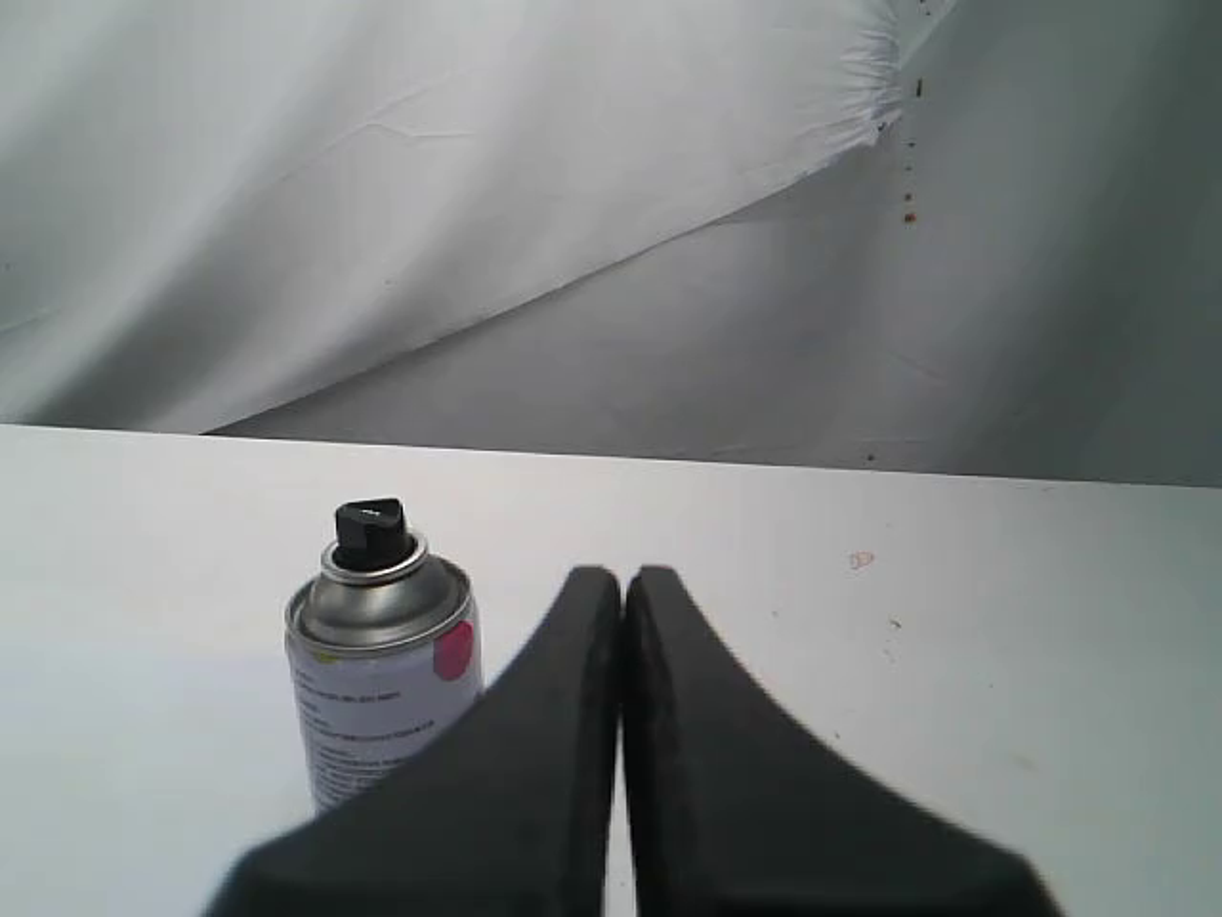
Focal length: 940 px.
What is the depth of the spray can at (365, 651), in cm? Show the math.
Actual size ≈ 5.8 cm
Endpoints: (291, 665), (478, 631)
Size in the image = √((478 − 291)² + (665 − 631)²) = 190 px
Distance = focal length × actual size ÷ size in the image = 940 × 5.8 ÷ 190 = 28.7 cm
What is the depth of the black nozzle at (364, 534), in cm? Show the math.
Actual size ≈ 2.2 cm
Endpoints: (337, 534), (409, 534)
Size in the image = 409 − 337 = 72 px
Distance = focal length × actual size ÷ size in the image = 940 × 2.2 ÷ 72 = 28.7 cm
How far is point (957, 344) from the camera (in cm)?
95.4
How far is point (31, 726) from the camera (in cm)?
45.0
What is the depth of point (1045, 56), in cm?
84.6
